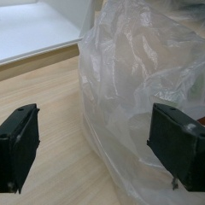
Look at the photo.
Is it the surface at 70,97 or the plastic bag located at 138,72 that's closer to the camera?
the plastic bag located at 138,72
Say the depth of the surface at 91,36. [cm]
approx. 16.5 cm
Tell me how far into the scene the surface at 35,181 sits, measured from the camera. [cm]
approx. 16.4 cm
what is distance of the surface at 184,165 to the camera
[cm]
approx. 7.8 cm
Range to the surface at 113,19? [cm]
approx. 15.8 cm
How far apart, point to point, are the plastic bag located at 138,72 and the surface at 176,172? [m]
approx. 0.085 m
